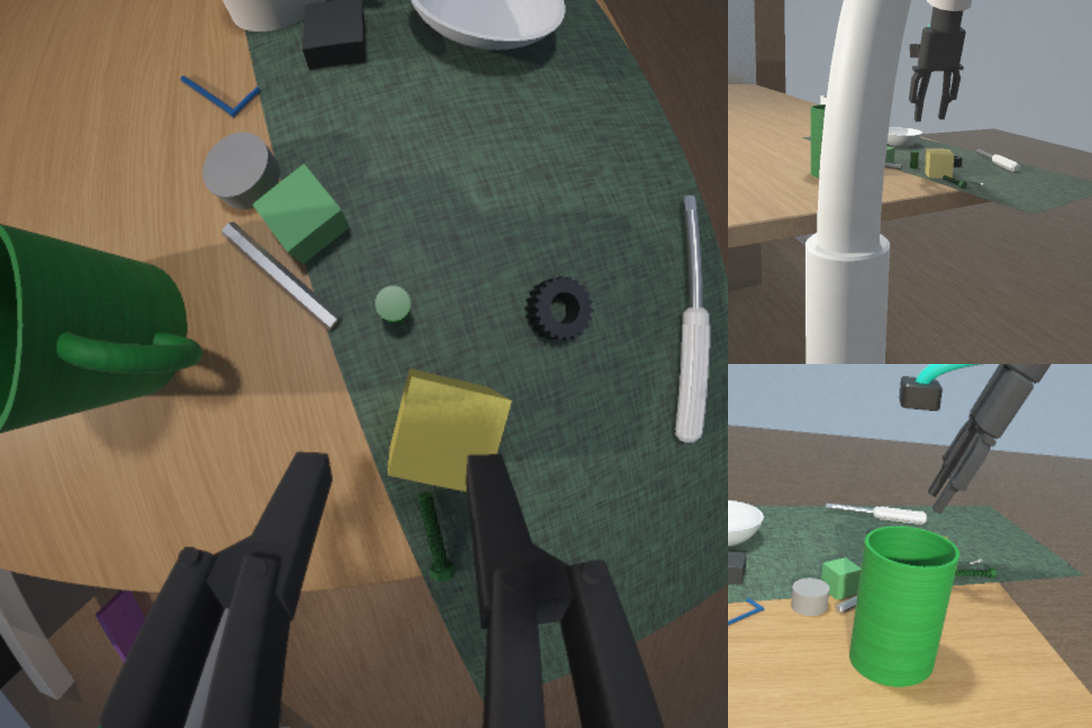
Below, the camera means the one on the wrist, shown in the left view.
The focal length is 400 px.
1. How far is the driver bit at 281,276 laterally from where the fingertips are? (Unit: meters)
Left: 0.064 m
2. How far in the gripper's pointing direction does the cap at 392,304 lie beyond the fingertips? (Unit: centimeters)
7.9 cm
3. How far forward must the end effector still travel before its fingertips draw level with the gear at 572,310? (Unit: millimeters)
106 mm
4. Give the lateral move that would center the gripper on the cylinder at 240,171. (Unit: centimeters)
Left: 8.5 cm
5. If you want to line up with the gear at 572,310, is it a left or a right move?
Right
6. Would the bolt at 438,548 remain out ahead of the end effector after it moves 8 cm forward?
No
